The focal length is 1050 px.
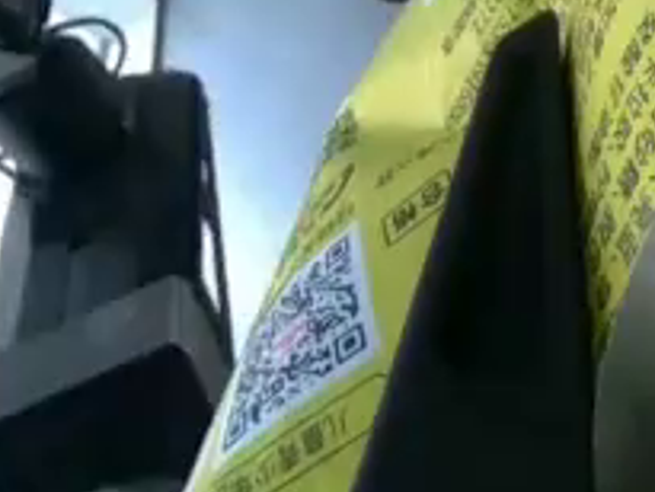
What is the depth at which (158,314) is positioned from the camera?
606mm

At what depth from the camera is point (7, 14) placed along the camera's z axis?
0.637 m

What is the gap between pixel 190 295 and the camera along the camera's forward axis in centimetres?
61.5

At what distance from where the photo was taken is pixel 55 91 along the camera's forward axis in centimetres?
66.8

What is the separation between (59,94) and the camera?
67.0 cm
